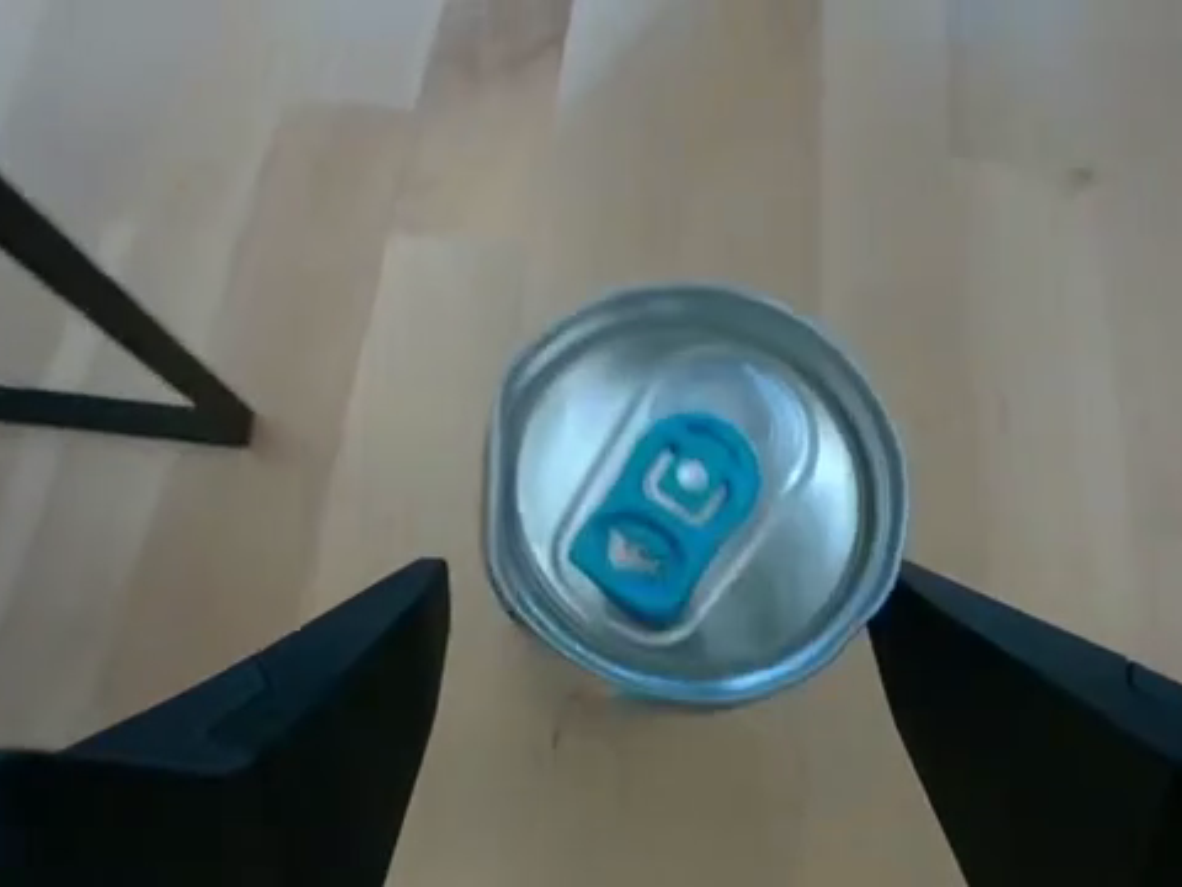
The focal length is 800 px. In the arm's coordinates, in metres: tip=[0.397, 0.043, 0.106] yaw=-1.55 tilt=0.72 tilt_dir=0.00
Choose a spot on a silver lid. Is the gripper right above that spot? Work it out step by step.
Silver lid: at (688, 348)
Spot straight below the gripper: (657, 591)
Error right in the picture: about 0.003 m
Error up in the picture: about 0.026 m
Picture right, in the arm's axes = (cos(yaw), sin(yaw)) = (cos(-1.55), sin(-1.55)) = (0.021, -1.000)
Picture up, in the arm's axes = (-sin(yaw), cos(yaw)) = (1.000, 0.021)
Move = error right * picture right + error up * picture up = 0.003 * (0.021, -1.000) + 0.026 * (1.000, 0.021) = (0.026, -0.002) m
Target = tip + move = (0.397, 0.043) + (0.026, -0.002) = (0.423, 0.041) m
Length of the move = sqrt(0.026^2 + (-0.002)^2) = 0.026 m
Lined up (within 0.02 m)? 0.026 >= 0.02, so no
